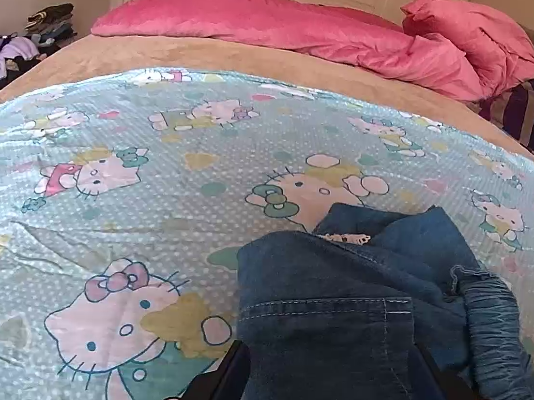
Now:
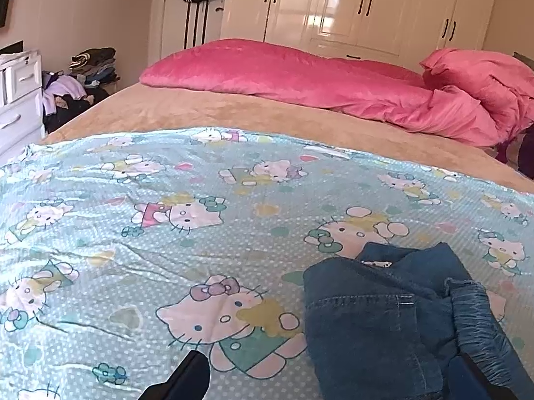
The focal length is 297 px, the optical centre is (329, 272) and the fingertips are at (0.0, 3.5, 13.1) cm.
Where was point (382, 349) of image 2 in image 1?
[362, 399]
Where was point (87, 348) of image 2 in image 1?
out of view
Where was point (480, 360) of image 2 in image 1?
out of view
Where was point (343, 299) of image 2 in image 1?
[294, 304]
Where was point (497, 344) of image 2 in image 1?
[525, 372]
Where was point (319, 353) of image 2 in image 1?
out of view
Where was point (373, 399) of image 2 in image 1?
out of view
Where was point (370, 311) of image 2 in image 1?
[339, 326]
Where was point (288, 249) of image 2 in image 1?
[222, 215]
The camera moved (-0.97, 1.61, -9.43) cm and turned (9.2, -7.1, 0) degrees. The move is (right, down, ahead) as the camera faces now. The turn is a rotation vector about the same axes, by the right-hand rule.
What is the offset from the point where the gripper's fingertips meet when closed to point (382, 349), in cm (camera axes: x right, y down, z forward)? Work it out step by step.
In image 1: (362, 399)
Lens distortion: small
Without the rotation = (362, 399) rotated by (-9.2, 7.1, 0) degrees = (405, 464)
Parallax in y = 464 - 349 = 115 px
Pixels from centre = 464 - 272 = 192 px
Depth = (focal length * move down - pixels from centre * move ahead) / parallax = (297 * 1.61 - 192 * (-9.43)) / 115 = (478.17 - (-1810.56)) / 115 = 2288.73 / 115 = 19.9 cm
Right of the camera ≈ 3.7 cm
Down from the camera ≈ 5.4 cm
From the fingertips = (right, down, depth) - fingertips = (3.7, 5.4, 19.9) - (0.0, 3.5, 13.1) = (3.7, 1.9, 6.8) cm
Between the fingers? no
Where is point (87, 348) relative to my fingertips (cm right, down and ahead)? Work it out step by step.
In image 1: out of view, so can't triangulate
Depth ≈ 17.8 cm
Right of the camera ≈ -19.9 cm
Down from the camera ≈ 6.2 cm
From the fingertips = (right, down, depth) - fingertips = (-19.9, 6.2, 17.8) - (0.0, 3.5, 13.1) = (-19.9, 2.7, 4.7) cm
Between the fingers? no
